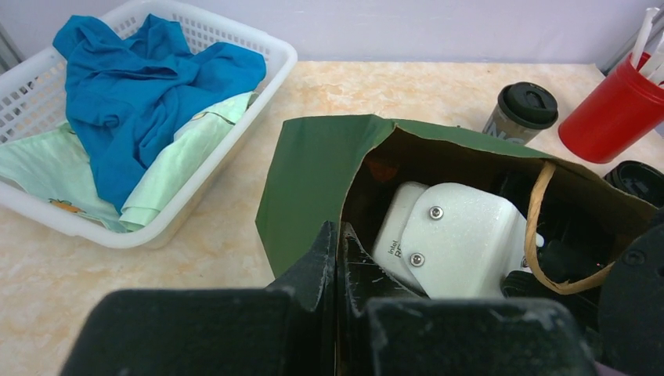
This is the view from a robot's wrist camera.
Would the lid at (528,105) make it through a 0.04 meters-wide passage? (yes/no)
no
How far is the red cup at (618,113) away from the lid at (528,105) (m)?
0.174 meters
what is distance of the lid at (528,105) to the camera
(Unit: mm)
478 millimeters
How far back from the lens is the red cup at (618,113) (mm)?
523 millimeters
